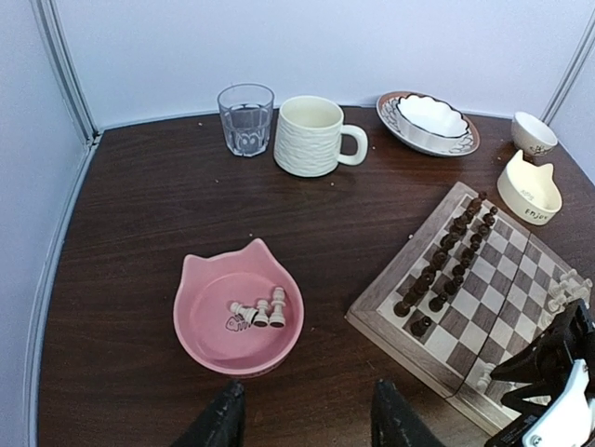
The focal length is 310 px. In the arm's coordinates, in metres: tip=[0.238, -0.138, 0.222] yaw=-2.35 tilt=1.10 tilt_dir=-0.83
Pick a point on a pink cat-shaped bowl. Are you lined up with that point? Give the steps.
Pink cat-shaped bowl: at (200, 326)
Going straight down, the gripper lands at: (286, 426)
Offset right in the image ~ -0.093 m
Offset up in the image ~ 0.095 m
Image right, in the arm's axes = (cos(yaw), sin(yaw)) = (cos(-2.35), sin(-2.35)) = (-0.703, -0.711)
Image up, in the arm's axes = (-sin(yaw), cos(yaw)) = (0.711, -0.703)
Move = offset right * image right + offset up * image up = -0.093 * (-0.703, -0.711) + 0.095 * (0.711, -0.703) = (0.133, -0.001) m
Target = tip + move = (0.238, -0.138) + (0.133, -0.001) = (0.371, -0.139) m
Distance to move = sqrt(0.133**2 + (-0.001)**2) = 0.133 m
Lined up (within 0.02 m)? 0.133 >= 0.02, so no
